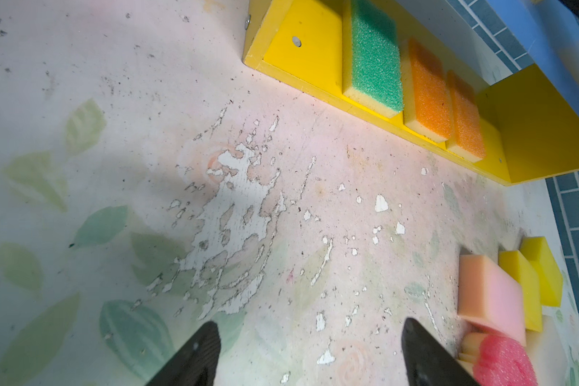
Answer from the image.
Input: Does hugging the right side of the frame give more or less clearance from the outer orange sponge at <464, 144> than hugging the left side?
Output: less
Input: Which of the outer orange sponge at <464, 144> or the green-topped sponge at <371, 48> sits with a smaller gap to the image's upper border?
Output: the green-topped sponge
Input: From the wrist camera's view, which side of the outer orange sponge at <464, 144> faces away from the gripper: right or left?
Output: right
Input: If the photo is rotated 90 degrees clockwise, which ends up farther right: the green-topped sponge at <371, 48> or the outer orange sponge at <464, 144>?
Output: the green-topped sponge
